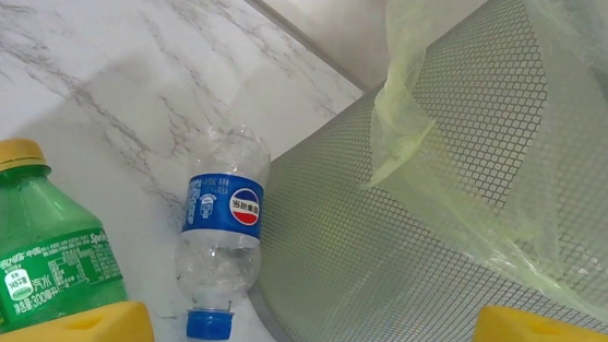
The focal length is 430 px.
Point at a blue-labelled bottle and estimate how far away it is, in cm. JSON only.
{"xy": [218, 254], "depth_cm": 29.6}
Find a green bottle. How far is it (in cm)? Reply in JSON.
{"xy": [46, 266], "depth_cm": 20.6}
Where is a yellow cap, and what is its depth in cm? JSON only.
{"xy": [2, 155], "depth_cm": 22.4}
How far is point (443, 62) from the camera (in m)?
0.217
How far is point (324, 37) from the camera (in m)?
0.561
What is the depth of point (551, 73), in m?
0.152
